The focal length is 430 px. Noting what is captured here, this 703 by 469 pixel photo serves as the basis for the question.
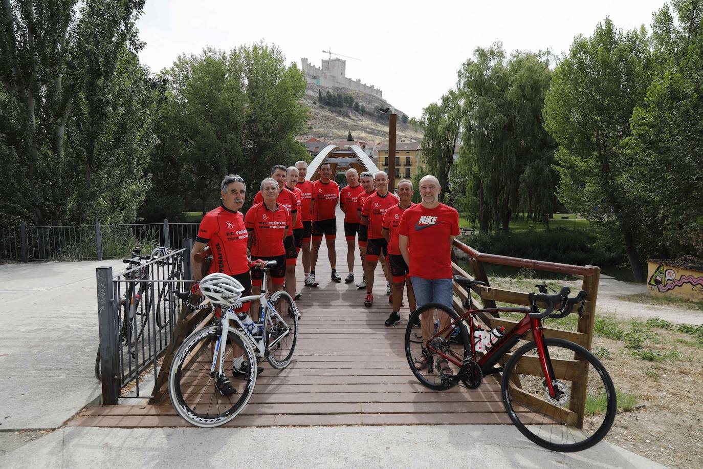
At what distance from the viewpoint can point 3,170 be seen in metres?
11.4

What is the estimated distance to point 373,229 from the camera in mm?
5855

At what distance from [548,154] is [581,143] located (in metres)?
3.02

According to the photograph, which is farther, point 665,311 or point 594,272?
point 665,311

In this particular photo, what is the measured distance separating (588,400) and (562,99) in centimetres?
1986

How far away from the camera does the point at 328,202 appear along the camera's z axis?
6910 mm

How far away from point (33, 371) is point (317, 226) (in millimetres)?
4075

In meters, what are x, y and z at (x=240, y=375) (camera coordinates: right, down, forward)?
(-0.95, 1.20, 3.70)

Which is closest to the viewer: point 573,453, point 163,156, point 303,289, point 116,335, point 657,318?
point 573,453

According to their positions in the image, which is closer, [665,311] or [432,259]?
[432,259]

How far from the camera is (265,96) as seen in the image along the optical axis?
32.5 m

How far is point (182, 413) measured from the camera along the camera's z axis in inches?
118

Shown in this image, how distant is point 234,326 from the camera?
3646 mm

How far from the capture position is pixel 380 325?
5355mm

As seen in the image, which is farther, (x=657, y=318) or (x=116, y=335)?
(x=657, y=318)

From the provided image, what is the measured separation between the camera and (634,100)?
19.5m

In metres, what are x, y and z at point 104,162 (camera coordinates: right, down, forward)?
(-7.66, -2.23, 13.45)

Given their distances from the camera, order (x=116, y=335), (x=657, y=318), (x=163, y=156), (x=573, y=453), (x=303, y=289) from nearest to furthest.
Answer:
(x=573, y=453)
(x=116, y=335)
(x=303, y=289)
(x=657, y=318)
(x=163, y=156)

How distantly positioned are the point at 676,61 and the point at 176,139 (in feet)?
97.7

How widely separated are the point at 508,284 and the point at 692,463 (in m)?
10.6

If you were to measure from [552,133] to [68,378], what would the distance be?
22.5m

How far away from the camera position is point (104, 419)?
10.7ft

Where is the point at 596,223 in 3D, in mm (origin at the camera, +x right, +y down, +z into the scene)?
(12090, -542, 21375)
